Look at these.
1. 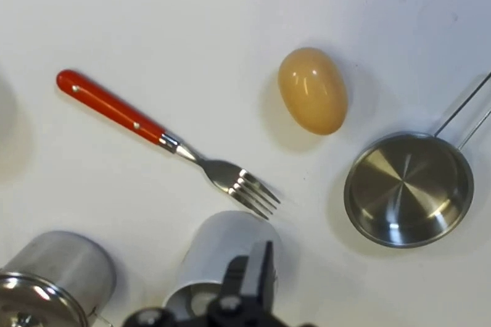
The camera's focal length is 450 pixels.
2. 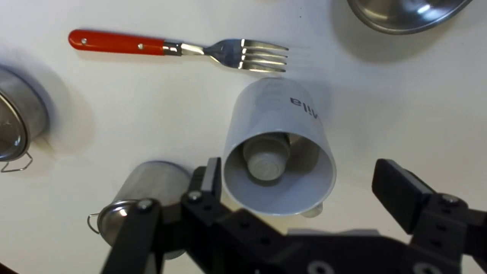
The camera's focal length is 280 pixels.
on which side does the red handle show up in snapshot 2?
left
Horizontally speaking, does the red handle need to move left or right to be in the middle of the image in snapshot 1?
right
